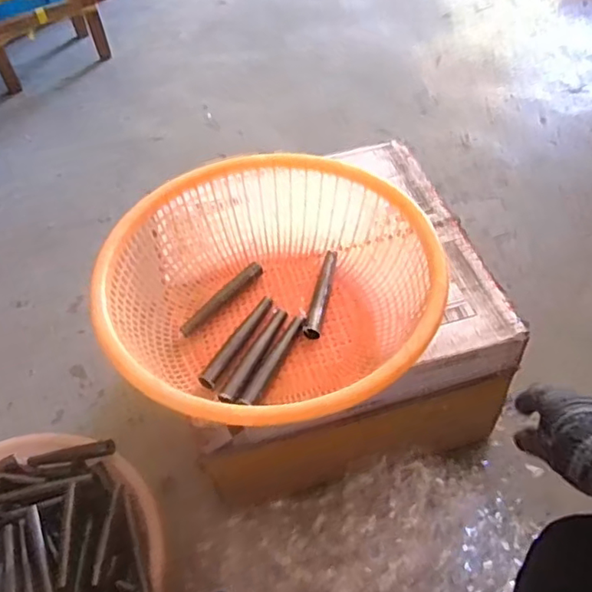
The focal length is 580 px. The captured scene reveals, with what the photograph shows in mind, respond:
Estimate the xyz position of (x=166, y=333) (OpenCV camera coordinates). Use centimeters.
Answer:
(-17.1, 4.9, 76.4)

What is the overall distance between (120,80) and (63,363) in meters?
0.958

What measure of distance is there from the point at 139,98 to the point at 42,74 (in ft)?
1.149

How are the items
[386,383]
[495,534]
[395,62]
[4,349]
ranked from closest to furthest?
[386,383]
[495,534]
[4,349]
[395,62]

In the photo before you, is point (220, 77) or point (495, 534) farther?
point (220, 77)

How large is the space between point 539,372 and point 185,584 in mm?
756

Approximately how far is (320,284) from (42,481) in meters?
0.474

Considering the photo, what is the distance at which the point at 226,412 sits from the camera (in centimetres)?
57.7

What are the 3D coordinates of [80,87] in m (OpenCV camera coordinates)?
(-0.635, -0.613, 1.709)

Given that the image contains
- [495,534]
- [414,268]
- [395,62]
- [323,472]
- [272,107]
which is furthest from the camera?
[395,62]

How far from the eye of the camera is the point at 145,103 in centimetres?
160.0

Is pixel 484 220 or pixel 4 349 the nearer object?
pixel 4 349

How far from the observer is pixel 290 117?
1.493 m

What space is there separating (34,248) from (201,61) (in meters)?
0.797

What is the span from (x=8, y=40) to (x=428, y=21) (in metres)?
1.271

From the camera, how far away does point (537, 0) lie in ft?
6.116

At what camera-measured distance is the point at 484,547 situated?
2.670 ft

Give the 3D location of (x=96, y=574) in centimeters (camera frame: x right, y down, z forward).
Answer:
(-24.6, 34.3, 71.5)

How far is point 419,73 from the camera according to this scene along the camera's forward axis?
1637 millimetres

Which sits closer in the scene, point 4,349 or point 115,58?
point 4,349

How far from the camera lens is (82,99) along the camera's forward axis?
5.420 ft

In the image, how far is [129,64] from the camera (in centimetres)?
174.2

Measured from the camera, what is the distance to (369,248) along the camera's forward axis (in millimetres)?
826
